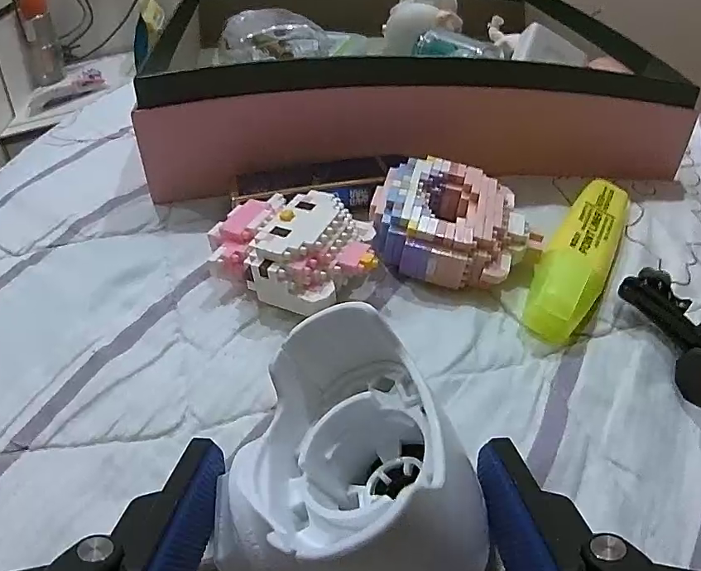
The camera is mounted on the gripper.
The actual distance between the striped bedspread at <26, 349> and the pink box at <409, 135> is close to 0.173 metres.
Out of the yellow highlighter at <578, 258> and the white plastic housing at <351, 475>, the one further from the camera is the yellow highlighter.
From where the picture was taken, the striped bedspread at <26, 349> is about 0.149 metres away.
